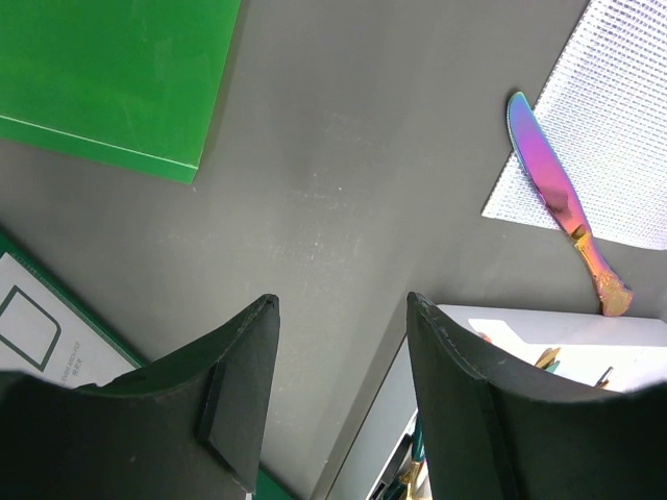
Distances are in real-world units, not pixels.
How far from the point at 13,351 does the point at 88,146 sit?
0.240 feet

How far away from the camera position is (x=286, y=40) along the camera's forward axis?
0.504ft

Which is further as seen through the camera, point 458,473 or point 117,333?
point 117,333

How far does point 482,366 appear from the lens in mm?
83

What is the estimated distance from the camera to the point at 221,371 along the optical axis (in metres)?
0.08

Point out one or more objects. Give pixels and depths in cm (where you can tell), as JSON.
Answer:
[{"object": "white mesh mat", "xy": [615, 114]}, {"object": "iridescent knife", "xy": [558, 199], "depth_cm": 23.4}]

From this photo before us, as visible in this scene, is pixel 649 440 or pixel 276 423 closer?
pixel 649 440

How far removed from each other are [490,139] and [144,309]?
190 mm

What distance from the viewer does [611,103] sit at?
21.3cm

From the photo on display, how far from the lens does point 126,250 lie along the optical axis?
0.18 metres

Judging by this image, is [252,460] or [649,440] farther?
[252,460]

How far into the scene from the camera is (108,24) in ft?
0.43

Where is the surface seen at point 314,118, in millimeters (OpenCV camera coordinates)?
(-10, -56, 172)

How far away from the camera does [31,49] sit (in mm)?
130

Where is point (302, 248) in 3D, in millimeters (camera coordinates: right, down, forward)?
(-18, -1, 204)

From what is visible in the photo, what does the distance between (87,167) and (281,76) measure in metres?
0.08

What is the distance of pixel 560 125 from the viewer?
21.0 centimetres

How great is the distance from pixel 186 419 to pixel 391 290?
18.0cm
